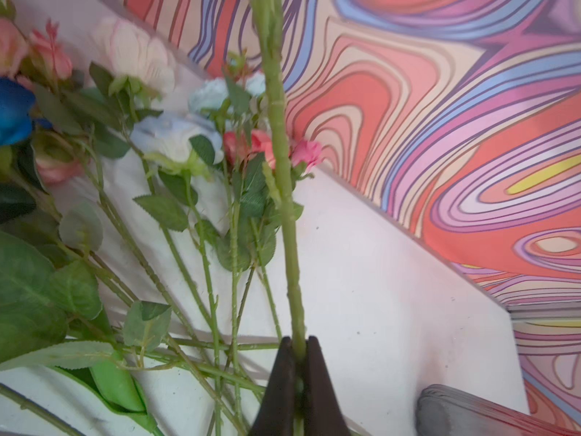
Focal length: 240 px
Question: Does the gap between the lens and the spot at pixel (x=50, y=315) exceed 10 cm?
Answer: yes

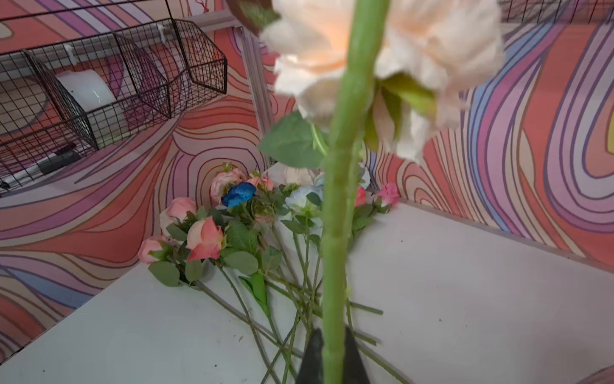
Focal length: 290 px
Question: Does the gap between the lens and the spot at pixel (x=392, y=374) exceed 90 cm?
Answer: no

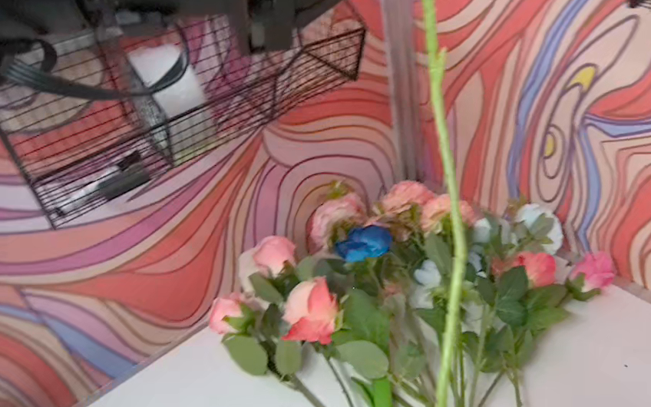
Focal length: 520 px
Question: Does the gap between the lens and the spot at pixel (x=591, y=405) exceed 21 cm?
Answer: yes

